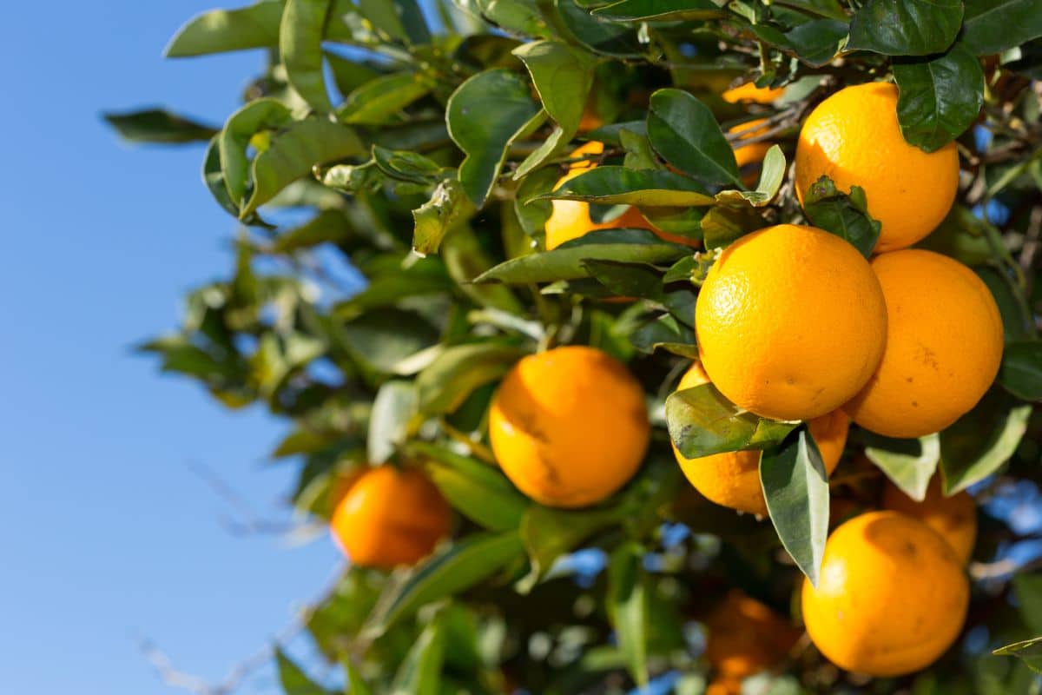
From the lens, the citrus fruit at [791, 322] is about sixty centimetres away.
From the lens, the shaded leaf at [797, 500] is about sixty-four centimetres away.
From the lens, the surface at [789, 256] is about sixty-one centimetres away.
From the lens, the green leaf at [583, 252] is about sixty-nine centimetres away.
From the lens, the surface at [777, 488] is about sixty-five centimetres away.
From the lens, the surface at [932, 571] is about seventy-three centimetres away.
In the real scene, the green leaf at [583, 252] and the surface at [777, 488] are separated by thirteen centimetres, point to point.
